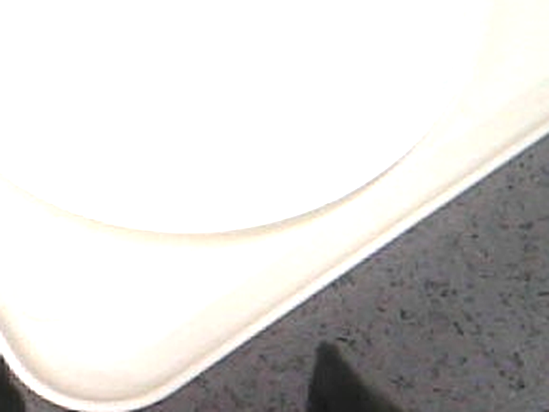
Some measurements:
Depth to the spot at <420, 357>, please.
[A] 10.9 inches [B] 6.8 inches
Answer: [A]
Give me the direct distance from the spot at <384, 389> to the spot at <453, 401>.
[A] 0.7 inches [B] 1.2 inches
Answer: [A]
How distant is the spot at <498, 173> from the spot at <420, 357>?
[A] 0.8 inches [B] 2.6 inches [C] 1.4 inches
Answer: [B]
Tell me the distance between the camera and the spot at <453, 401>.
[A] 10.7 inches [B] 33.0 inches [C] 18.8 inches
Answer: [A]
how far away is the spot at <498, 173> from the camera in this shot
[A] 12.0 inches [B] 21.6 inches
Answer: [A]
